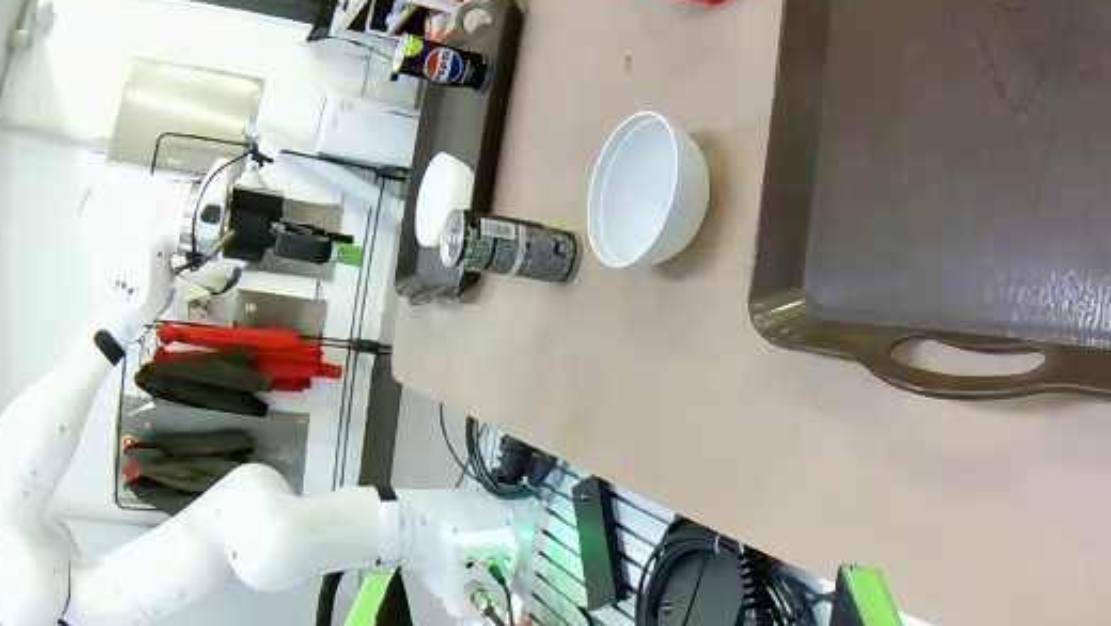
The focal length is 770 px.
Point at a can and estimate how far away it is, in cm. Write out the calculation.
Location: (498, 246)
Endpoints: (444, 236), (577, 259)
Span in the image = sqrt((577 - 444)**2 + (259 - 236)**2) = 135 px
Actual span ~ 11.8 cm
Depth = focal length * actual span / span in the image = 770 * 11.8 / 135 = 67.3 cm
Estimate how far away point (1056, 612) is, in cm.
28.7
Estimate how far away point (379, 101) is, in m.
3.646
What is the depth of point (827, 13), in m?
0.435
